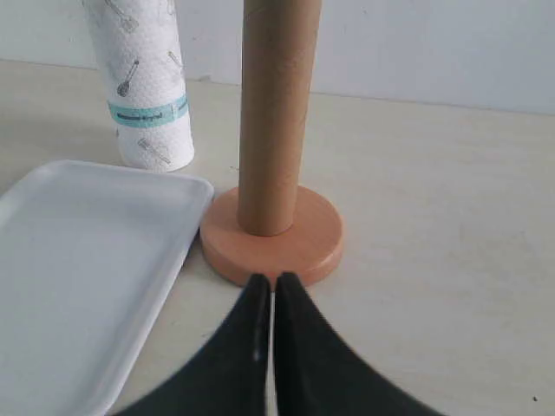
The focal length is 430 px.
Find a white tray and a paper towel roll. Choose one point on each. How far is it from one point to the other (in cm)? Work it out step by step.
White tray: at (78, 260), depth ≈ 35.9 cm
Paper towel roll: at (143, 82), depth ≈ 40.7 cm
Gap across the image ≈ 16.5 cm
Depth gap = 40.7 - 35.9 = 4.8 cm
Distance = sqrt(gap across the image^2 + depth gap^2) = sqrt(16.5^2 + 4.8^2) = 17.2 cm
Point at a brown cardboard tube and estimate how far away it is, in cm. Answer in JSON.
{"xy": [273, 112], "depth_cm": 30.0}
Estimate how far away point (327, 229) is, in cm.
37.1
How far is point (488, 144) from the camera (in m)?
0.554
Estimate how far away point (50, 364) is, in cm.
28.2
